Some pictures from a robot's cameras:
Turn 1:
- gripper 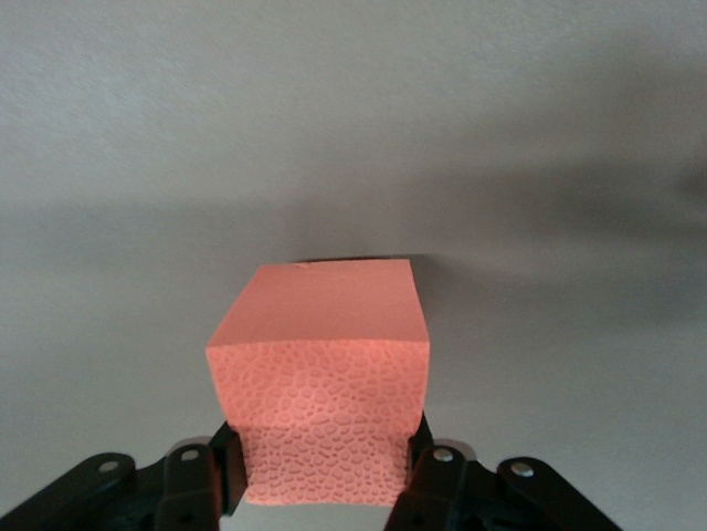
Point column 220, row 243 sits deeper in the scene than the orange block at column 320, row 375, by 7.3 cm.
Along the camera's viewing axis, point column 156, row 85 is 16.9 cm out.
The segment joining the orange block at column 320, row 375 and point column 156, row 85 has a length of 13.5 cm.
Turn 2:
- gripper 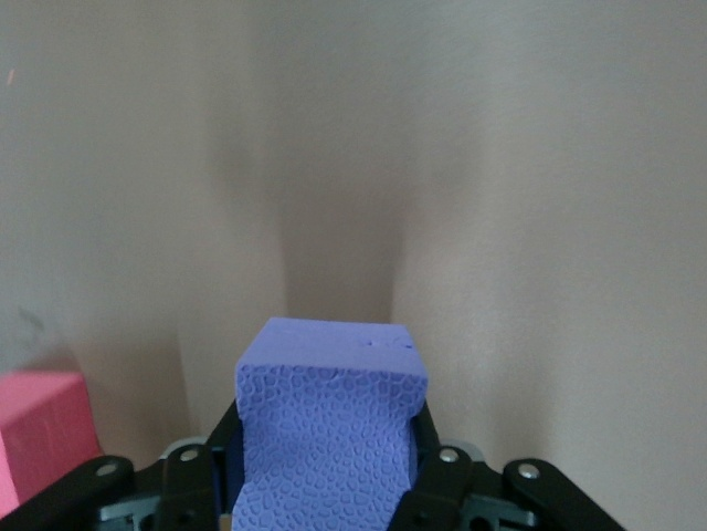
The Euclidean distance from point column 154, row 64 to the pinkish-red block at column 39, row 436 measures 23.1 cm.
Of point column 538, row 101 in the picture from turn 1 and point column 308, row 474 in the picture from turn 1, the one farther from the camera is point column 538, row 101 in the picture from turn 1.
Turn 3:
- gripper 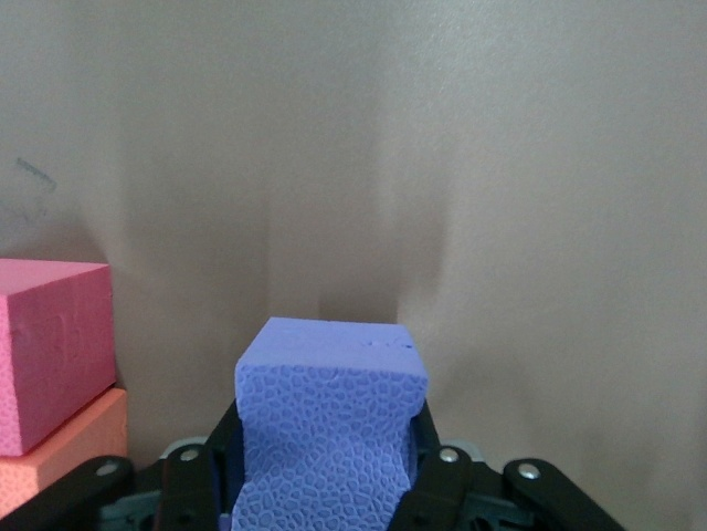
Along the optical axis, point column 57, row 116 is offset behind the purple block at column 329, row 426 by 4.8 cm.
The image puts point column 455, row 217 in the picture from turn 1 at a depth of 18.1 cm.
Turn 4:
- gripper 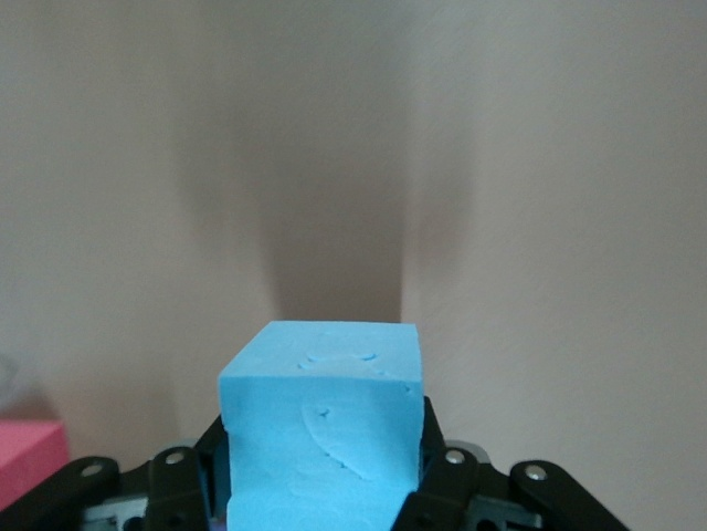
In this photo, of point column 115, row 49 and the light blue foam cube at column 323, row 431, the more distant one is point column 115, row 49.
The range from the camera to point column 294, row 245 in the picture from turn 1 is 18.7 cm.
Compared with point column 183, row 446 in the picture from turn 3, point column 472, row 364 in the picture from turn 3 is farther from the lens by 8.8 cm.
